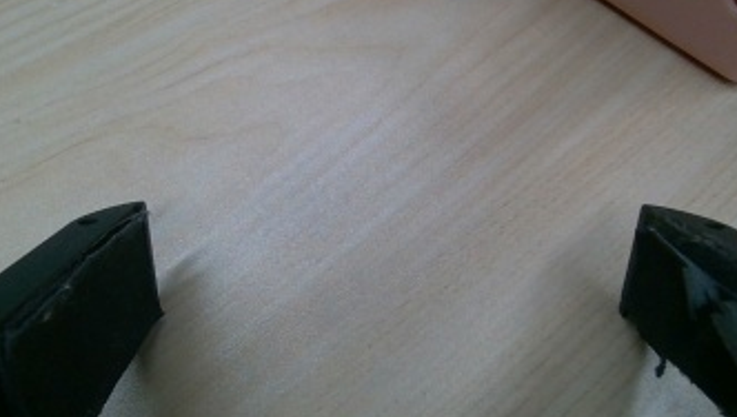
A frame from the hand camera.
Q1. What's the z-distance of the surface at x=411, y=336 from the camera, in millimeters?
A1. 129

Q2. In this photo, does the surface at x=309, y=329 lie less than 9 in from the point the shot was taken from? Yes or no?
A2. Yes.

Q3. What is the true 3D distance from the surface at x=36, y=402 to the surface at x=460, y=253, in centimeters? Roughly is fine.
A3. 10

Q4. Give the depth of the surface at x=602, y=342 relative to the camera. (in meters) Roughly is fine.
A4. 0.13

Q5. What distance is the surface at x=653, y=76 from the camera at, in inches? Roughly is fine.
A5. 7

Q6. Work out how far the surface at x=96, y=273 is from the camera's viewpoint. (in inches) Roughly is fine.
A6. 3

